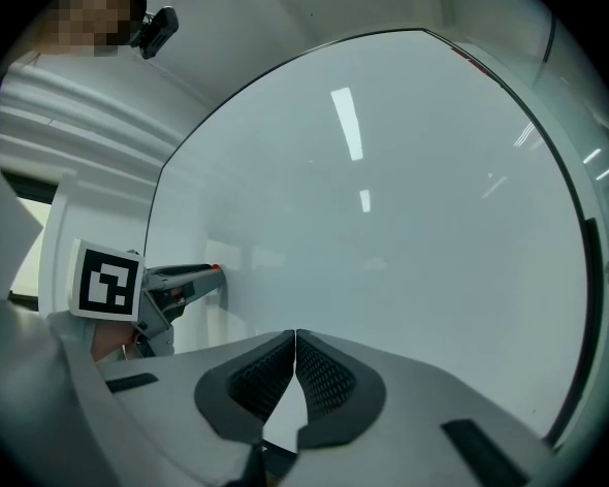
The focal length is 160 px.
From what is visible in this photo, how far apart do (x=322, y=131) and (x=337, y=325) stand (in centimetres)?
24.1

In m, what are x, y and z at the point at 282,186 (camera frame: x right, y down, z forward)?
(-0.029, -0.077, 0.202)

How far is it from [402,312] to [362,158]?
16.3 centimetres

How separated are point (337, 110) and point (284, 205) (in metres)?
0.164

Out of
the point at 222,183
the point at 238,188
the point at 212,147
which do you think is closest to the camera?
the point at 238,188

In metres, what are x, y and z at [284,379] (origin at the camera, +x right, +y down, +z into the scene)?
(-0.013, 0.091, 0.083)

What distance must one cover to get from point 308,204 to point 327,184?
0.033m

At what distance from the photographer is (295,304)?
0.162 meters

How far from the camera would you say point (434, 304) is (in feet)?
0.353

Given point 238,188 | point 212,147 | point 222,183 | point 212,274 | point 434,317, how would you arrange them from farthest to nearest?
point 212,147, point 222,183, point 238,188, point 212,274, point 434,317

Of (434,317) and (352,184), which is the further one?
(352,184)

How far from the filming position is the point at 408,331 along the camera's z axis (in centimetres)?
11.2

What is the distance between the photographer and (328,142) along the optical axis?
185 millimetres

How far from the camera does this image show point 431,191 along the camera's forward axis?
0.409 ft

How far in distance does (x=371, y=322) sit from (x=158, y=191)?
36.00 inches

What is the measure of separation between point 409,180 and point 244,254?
0.218 m

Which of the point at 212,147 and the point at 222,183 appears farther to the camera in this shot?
the point at 212,147

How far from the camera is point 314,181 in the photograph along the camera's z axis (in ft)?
0.598

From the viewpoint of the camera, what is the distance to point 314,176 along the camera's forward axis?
18.3 centimetres

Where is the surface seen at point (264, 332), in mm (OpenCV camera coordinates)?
(-49, 110, 172)

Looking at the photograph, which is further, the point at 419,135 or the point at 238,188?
the point at 238,188

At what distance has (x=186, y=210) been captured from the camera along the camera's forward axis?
1.088 feet

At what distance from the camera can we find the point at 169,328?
0.415 ft
